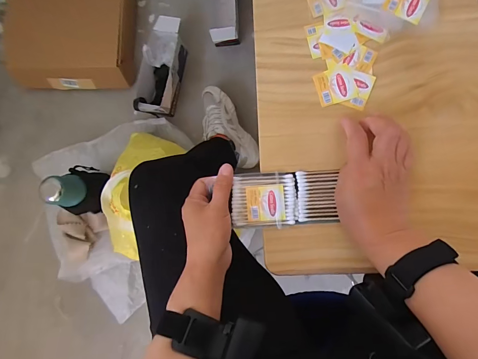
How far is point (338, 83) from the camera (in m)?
0.350
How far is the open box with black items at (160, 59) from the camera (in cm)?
87.0
